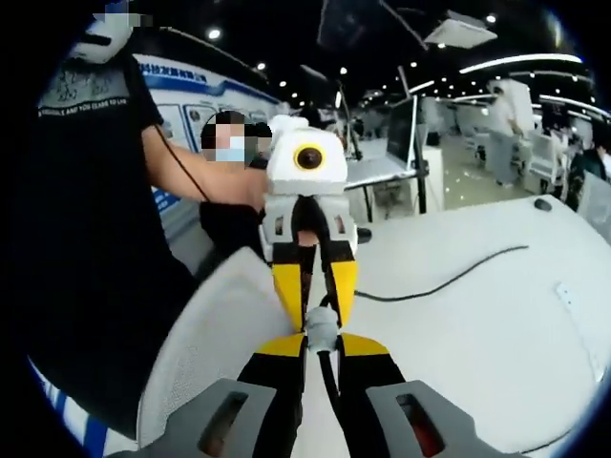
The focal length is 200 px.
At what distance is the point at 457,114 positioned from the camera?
3.438m

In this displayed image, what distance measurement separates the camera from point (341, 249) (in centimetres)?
15.7

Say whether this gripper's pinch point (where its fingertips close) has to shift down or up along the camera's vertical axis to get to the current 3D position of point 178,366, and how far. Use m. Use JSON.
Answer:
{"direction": "down", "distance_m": 0.109}

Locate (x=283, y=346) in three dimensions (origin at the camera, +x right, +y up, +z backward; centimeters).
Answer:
(-1.5, -5.3, -8.7)

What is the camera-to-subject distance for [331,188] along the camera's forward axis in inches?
7.52

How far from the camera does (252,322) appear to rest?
0.326 m

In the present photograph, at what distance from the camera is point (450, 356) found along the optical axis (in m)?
0.221

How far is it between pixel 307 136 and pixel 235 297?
0.286 m

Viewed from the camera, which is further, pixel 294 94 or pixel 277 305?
pixel 294 94

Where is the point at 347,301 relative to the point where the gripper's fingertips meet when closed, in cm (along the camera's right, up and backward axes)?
(1.9, 1.7, -1.0)

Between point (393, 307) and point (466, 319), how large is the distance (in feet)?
0.478

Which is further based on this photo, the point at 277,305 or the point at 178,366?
the point at 277,305

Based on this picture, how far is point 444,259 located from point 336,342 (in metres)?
0.424

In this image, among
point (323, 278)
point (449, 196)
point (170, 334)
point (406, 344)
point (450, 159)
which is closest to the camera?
point (170, 334)

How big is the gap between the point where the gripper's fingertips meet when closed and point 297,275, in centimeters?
4.2

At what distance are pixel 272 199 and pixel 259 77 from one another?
3.911 metres

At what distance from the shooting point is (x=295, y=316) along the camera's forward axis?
5.13 inches

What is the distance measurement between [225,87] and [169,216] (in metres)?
1.940

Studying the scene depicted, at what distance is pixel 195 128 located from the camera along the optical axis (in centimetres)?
146.1

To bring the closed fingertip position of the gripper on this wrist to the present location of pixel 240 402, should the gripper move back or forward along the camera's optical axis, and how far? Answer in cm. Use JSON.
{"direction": "back", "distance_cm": 7.9}

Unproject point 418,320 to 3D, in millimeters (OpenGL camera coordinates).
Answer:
(183, -146, -302)

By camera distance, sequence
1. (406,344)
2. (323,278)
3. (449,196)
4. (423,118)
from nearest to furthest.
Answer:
(406,344)
(323,278)
(449,196)
(423,118)

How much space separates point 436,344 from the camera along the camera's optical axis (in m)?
0.248

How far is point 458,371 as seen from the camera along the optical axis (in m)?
0.192

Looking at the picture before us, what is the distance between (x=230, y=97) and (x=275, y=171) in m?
2.835

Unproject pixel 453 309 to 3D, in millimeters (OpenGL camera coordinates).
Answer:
(256, -133, -290)

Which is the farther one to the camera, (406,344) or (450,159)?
(450,159)
